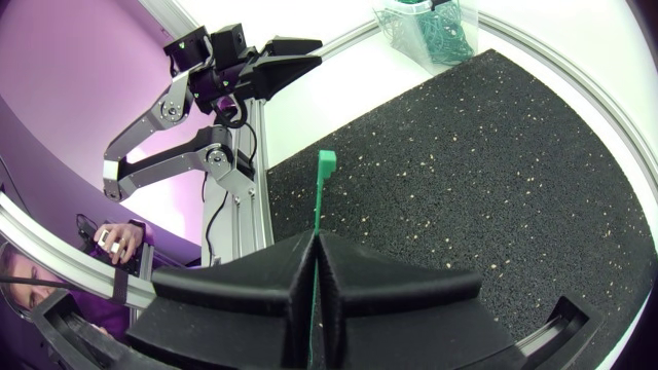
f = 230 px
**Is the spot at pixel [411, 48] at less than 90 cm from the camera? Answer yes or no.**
yes

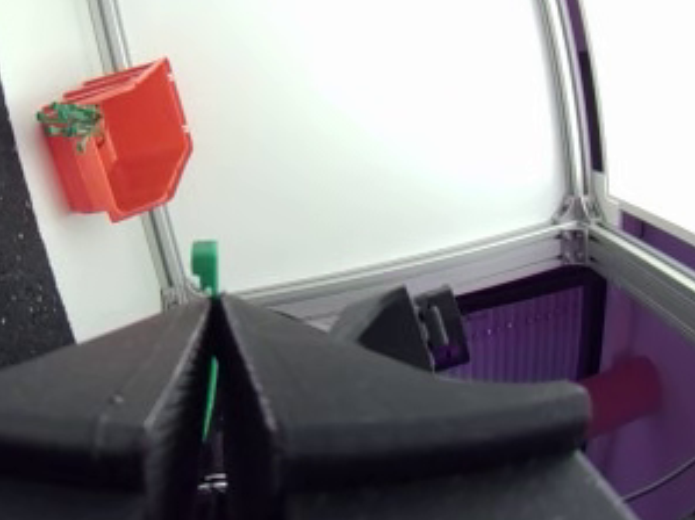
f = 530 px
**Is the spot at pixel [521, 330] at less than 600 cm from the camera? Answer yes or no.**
yes

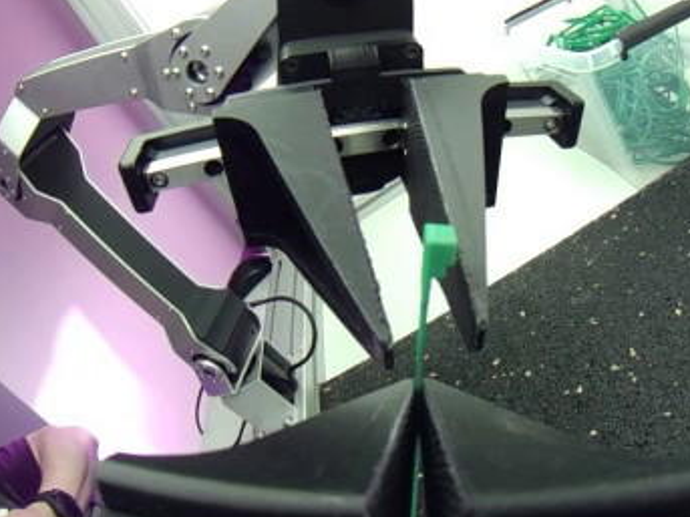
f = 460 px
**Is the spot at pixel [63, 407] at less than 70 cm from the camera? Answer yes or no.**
no

